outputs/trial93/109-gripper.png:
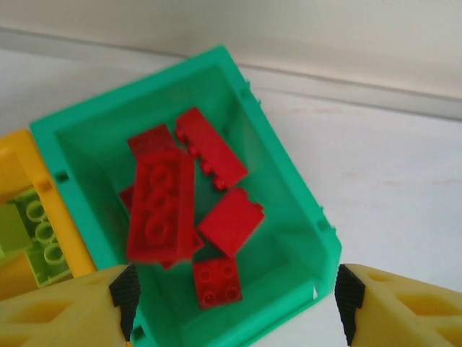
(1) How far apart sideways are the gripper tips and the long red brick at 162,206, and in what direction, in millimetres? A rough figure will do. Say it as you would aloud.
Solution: left forty-two millimetres
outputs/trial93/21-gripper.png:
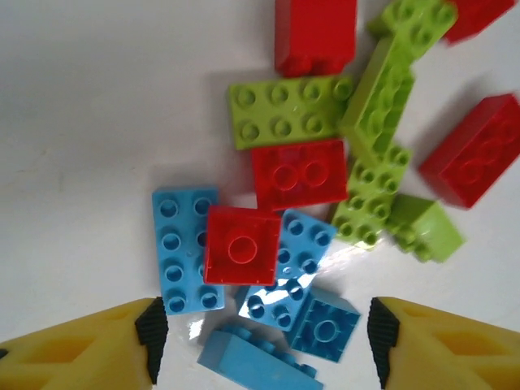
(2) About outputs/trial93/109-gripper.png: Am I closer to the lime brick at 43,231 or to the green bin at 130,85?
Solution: the green bin
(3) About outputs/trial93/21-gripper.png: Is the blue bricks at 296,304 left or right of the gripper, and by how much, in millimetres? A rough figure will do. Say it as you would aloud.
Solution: right eighteen millimetres
